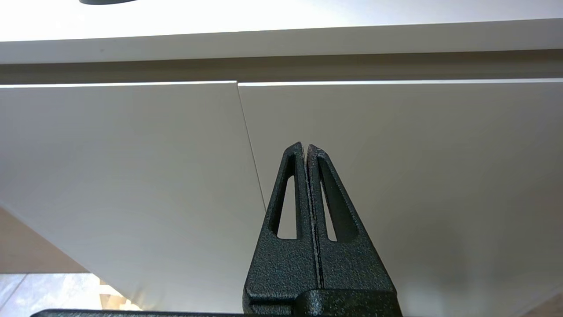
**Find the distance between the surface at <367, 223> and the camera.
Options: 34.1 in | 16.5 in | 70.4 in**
16.5 in

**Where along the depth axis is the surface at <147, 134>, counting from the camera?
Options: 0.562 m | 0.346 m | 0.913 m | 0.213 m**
0.346 m

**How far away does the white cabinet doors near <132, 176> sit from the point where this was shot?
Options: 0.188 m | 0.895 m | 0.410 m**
0.410 m

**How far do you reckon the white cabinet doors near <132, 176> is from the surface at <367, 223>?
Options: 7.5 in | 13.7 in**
13.7 in

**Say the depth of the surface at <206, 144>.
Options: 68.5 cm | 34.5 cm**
34.5 cm

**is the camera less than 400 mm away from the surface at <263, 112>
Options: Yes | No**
Yes

